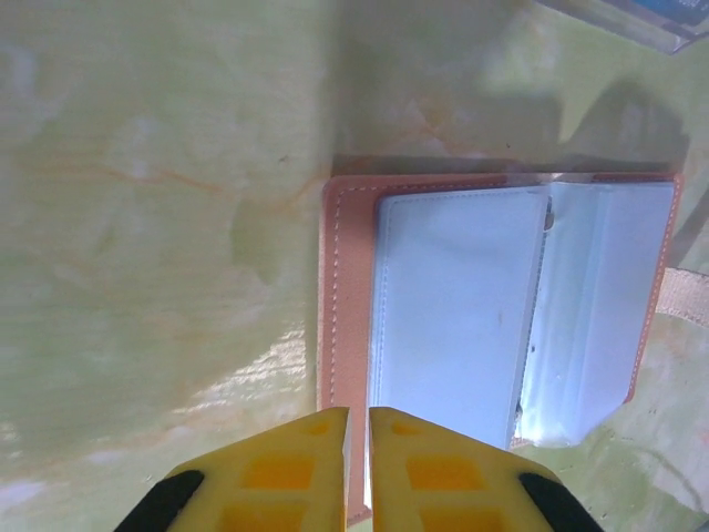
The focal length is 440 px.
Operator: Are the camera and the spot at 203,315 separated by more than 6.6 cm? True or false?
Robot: true
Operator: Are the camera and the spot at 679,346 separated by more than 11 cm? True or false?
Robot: true
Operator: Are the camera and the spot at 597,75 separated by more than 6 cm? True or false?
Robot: true
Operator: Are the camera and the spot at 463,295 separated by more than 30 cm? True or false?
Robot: false
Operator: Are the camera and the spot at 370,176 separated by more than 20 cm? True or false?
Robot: false
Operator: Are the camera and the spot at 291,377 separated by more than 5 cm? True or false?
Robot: true
